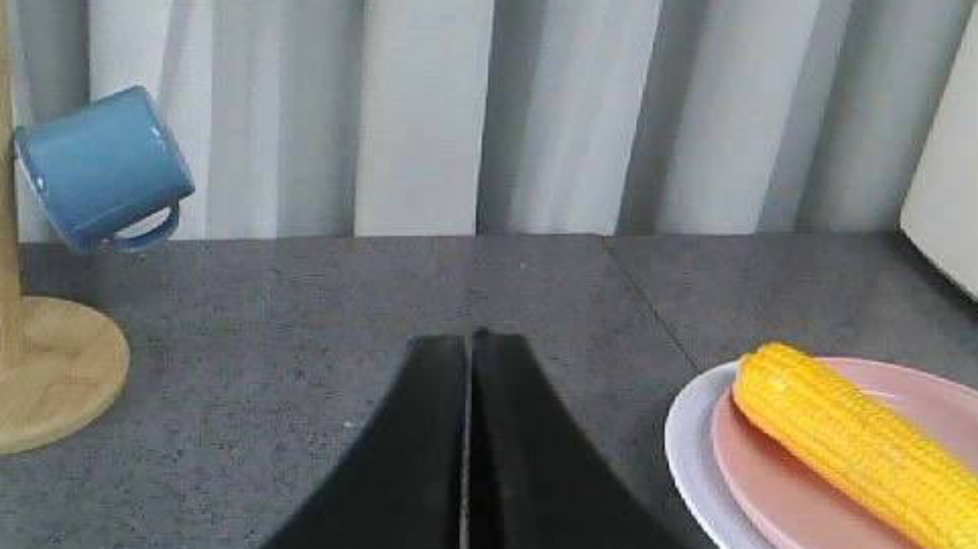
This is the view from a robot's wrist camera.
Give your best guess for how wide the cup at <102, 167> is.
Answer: 7.0 cm
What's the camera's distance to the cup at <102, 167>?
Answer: 50.2 cm
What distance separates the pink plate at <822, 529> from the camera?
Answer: 50.7 cm
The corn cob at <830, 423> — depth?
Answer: 52.1 cm
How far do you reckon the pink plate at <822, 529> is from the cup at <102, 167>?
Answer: 40.4 cm
